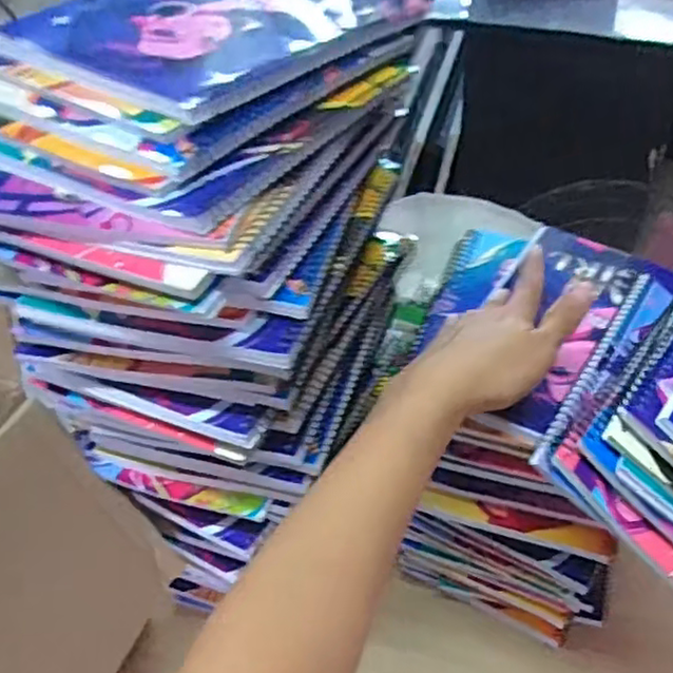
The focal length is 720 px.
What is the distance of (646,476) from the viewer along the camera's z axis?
1.116 feet

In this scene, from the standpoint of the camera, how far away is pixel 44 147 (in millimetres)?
369

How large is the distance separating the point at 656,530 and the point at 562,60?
7.213 feet

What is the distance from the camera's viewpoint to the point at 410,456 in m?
0.334

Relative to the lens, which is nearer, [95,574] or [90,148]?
[90,148]

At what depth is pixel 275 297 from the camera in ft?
1.161

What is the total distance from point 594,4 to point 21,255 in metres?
2.274

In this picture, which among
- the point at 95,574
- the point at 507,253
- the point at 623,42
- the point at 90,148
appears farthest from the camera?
the point at 623,42

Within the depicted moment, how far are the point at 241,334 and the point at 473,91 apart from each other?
2.275m

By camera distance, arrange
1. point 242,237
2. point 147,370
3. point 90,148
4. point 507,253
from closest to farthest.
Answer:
point 242,237 → point 90,148 → point 147,370 → point 507,253

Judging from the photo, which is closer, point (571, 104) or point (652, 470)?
point (652, 470)

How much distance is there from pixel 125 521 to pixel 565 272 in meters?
0.361

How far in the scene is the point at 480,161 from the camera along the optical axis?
2.502 m

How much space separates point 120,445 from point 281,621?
0.773 ft

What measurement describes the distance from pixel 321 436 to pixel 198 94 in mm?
198

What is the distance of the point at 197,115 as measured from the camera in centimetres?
34.7

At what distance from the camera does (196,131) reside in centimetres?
35.2

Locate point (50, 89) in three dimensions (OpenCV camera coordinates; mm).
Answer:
(-137, -117, 383)

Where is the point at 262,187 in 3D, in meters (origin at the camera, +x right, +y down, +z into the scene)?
(-0.033, -0.067, 0.346)

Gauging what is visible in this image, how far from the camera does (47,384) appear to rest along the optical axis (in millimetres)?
448

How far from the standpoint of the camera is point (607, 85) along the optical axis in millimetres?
2239

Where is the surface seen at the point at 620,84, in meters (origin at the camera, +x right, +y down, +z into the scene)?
(0.871, -0.762, 2.223)

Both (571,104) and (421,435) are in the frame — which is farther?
(571,104)
